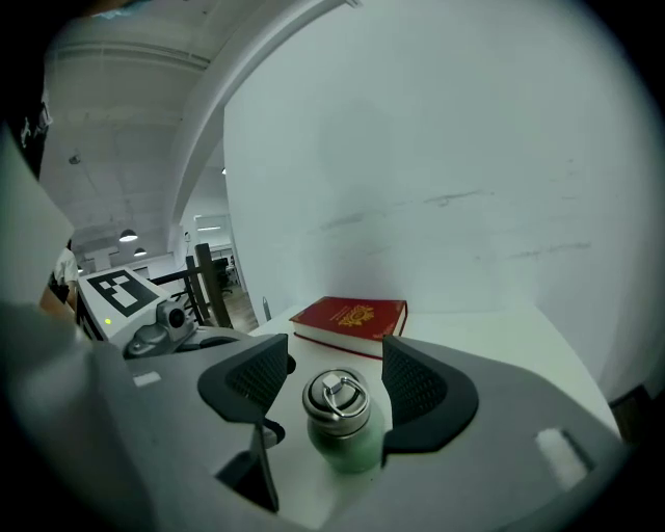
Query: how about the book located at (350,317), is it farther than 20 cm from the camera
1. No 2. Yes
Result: 2
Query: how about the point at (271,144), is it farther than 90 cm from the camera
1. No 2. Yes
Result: 1
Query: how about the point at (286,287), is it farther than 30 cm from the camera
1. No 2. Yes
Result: 2
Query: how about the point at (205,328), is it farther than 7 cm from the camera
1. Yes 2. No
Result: 1
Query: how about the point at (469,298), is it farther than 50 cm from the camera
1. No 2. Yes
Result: 1
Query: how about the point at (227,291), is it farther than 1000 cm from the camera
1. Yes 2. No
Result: 2
